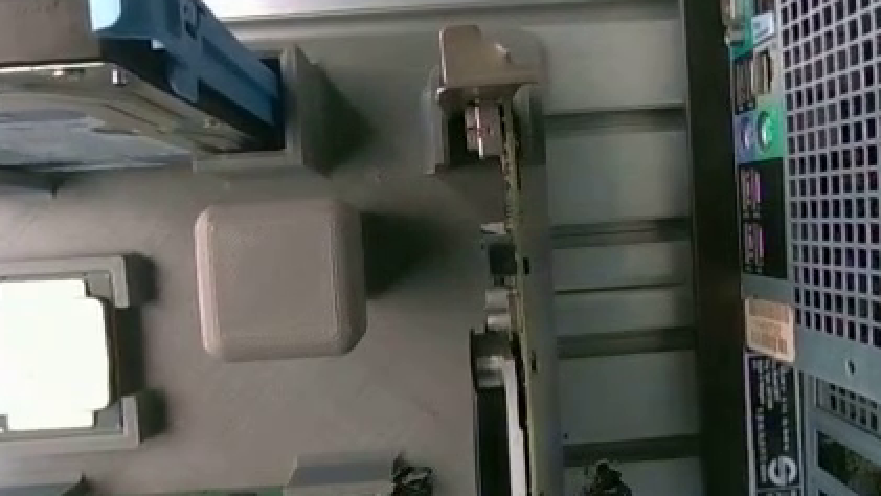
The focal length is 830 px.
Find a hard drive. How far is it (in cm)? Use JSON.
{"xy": [15, 93], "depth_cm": 14.5}
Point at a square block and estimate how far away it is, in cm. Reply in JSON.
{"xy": [283, 275], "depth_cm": 14.9}
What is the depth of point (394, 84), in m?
0.288
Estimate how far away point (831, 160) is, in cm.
21.4
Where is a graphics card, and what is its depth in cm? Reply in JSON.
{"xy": [511, 356], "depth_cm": 21.9}
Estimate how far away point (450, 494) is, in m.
0.293
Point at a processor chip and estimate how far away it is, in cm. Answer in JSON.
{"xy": [47, 365], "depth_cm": 27.0}
